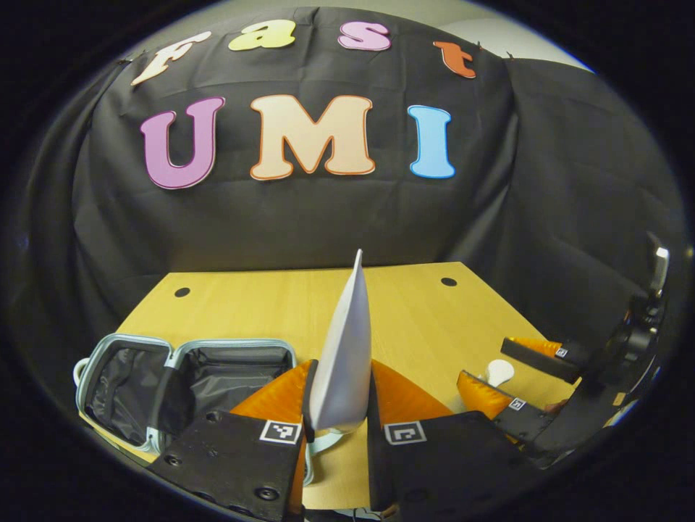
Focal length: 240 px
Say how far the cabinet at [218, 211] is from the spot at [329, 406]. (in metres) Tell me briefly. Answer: This image doesn't seem to have a cabinet in it.
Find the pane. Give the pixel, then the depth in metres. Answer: I can't see the pane here.
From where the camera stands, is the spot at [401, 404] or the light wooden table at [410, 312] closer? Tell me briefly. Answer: Closer: the spot at [401, 404]
